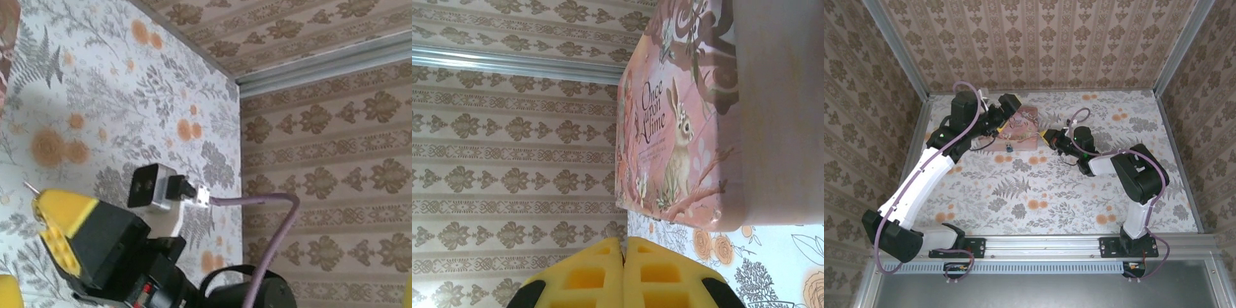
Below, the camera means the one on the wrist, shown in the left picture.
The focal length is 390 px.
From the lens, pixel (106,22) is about 55.2 cm away.
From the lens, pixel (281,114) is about 88.5 cm away.
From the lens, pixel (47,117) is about 44.6 cm away.
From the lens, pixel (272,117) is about 89.4 cm away.
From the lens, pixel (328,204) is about 77.6 cm away.
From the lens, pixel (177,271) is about 29.3 cm away.
